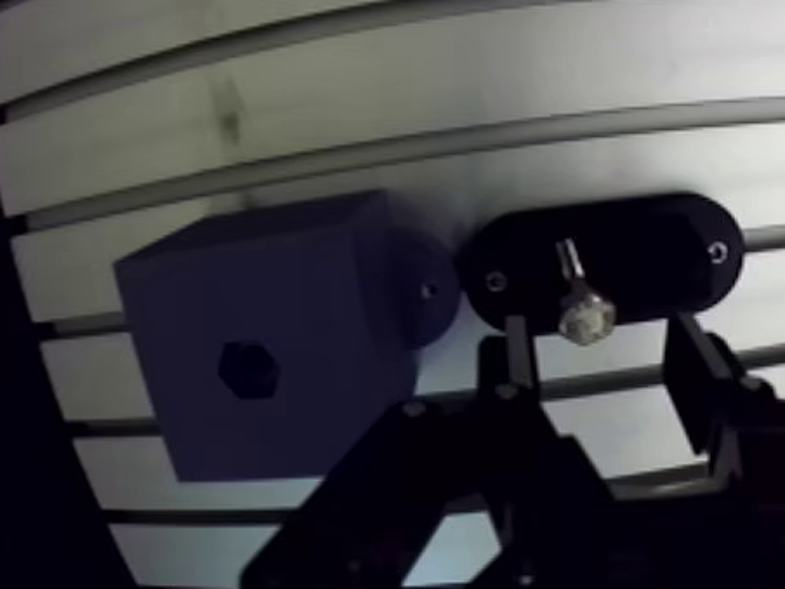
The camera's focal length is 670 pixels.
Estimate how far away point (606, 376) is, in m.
0.265
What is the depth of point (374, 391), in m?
0.185
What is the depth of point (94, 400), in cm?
26.5
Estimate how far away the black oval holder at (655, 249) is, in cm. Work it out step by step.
Actual size: about 10.5 cm
Edges: (461, 283), (743, 244)
Size in pixels = sqrt((743 - 461)^2 + (283 - 244)^2) = 285 px
Distance = focal length * actual size / size in pixels = 670 * 10.5 / 285 = 24.7 cm
